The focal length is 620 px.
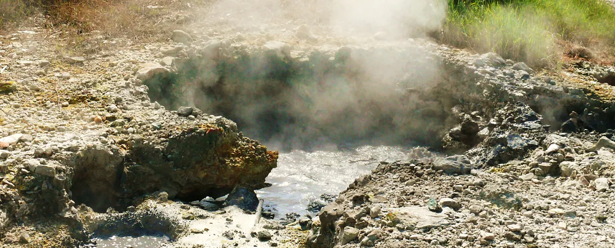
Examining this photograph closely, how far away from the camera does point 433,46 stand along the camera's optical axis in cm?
604

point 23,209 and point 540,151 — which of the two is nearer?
point 23,209

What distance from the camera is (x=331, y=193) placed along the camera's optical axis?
4914mm

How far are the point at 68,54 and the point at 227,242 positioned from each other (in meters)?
2.66

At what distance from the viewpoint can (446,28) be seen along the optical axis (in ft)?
20.8

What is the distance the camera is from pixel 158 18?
6.47 m

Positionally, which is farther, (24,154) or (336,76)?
(336,76)

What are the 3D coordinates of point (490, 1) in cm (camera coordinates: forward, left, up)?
(688, -204, 136)

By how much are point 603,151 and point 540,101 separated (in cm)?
95

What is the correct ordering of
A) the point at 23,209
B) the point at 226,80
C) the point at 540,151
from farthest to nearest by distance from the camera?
the point at 226,80, the point at 540,151, the point at 23,209

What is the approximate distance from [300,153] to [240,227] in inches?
71.0

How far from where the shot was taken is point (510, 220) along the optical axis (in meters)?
3.33

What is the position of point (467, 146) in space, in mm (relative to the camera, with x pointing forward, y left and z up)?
(5469, -1418, -200)

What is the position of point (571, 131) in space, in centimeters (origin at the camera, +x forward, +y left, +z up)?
(496, -212, -6)

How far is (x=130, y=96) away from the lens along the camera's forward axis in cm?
475

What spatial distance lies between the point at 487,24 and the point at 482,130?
142 cm

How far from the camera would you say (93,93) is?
476cm

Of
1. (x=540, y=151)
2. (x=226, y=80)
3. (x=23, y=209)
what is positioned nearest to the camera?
(x=23, y=209)

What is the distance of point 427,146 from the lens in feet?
19.1

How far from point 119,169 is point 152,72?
4.07 ft

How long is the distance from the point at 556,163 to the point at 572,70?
1979mm

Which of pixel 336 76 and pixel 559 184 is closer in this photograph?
pixel 559 184

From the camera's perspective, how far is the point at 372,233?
11.0ft
